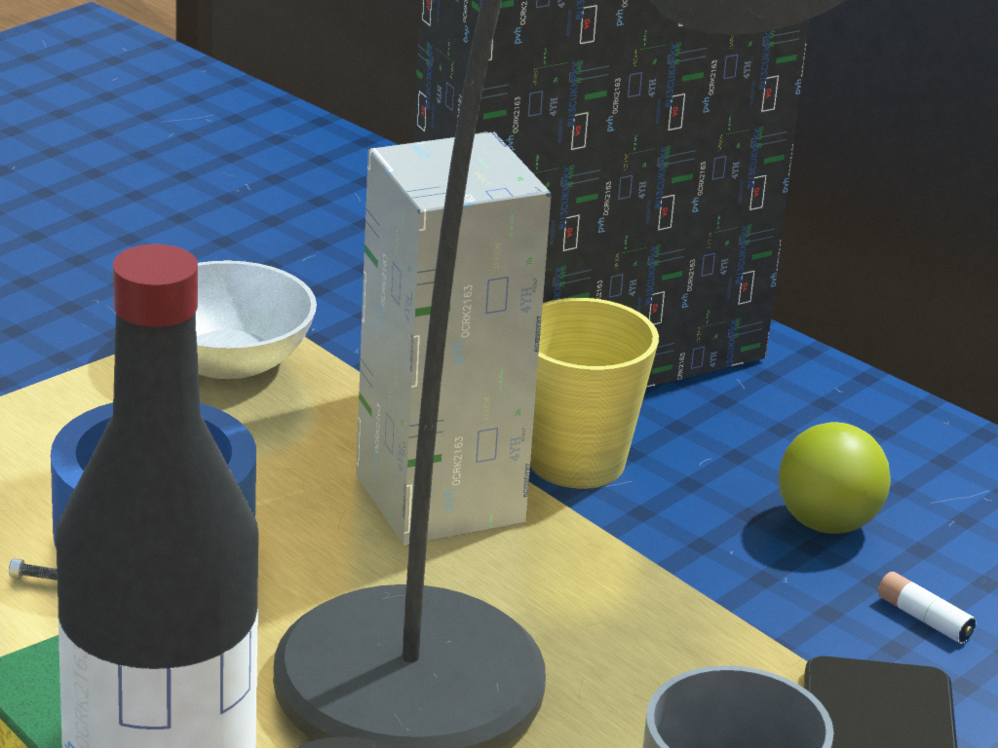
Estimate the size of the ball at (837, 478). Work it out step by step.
Real size ≈ 5.6 cm
Endpoints: (779, 478), (890, 478)
Size in pixels = 890 - 779 = 111 px
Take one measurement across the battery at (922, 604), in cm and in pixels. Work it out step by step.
Real size ≈ 5.3 cm
Endpoints: (881, 581), (972, 633)
Size in pixels = √((972 - 881)² + (633 - 581)²) = 105 px
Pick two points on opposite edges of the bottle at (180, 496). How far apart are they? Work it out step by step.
Real size ≈ 6.4 cm
Endpoints: (71, 496), (244, 496)
Size in pixels = 244 - 71 = 173 px
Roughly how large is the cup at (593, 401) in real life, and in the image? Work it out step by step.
Real size ≈ 9.9 cm
Endpoints: (587, 487), (602, 300)
Size in pixels = √((602 - 587)² + (487 - 300)²) = 188 px
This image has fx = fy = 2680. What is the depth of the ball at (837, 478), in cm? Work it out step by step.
Depth = focal length · real size / size in pixels = 2680 · 5.6 / 111 = 135.2 cm
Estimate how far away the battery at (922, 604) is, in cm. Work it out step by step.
Depth = focal length · real size / size in pixels = 2680 · 5.3 / 105 = 135.3 cm
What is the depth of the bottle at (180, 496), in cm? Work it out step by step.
Depth = focal length · real size / size in pixels = 2680 · 6.4 / 173 = 99.1 cm
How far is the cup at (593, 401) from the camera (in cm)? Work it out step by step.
Depth = focal length · real size / size in pixels = 2680 · 9.9 / 188 = 141.1 cm
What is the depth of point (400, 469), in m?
1.325
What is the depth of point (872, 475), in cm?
134.5
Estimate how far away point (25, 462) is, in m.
1.384
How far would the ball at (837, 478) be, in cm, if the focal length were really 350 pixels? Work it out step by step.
Depth = focal length · real size / size in pixels = 350 · 5.6 / 111 = 17.7 cm
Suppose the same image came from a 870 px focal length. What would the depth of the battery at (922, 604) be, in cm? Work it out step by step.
Depth = focal length · real size / size in pixels = 870 · 5.3 / 105 = 43.9 cm
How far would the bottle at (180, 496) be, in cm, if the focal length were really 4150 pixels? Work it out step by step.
Depth = focal length · real size / size in pixels = 4150 · 6.4 / 173 = 153.5 cm
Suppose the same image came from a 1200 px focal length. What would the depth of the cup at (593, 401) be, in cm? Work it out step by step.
Depth = focal length · real size / size in pixels = 1200 · 9.9 / 188 = 63.2 cm
